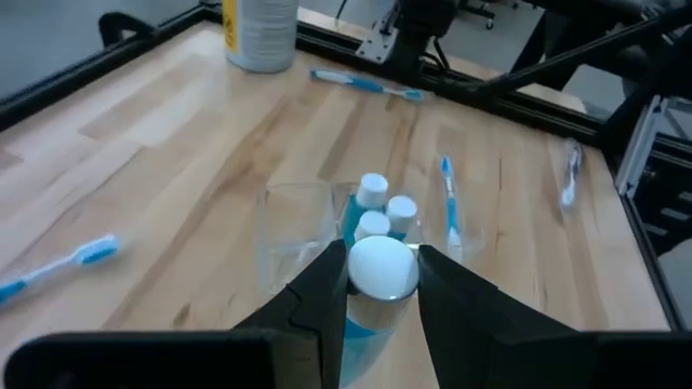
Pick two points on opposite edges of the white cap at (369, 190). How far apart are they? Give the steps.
True span ≈ 2.1 cm
Edges: (358, 188), (384, 193)
Span in the image = √((384 − 358)² + (193 − 188)²) = 26 px
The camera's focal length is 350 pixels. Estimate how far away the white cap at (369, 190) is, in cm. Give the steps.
Depth = focal length × true span ÷ span in the image = 350 × 2.1 ÷ 26 = 28.3 cm
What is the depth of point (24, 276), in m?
0.262
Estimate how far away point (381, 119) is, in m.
0.515
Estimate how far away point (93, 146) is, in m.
0.375
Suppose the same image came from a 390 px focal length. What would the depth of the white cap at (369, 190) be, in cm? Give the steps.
Depth = focal length × true span ÷ span in the image = 390 × 2.1 ÷ 26 = 31.5 cm
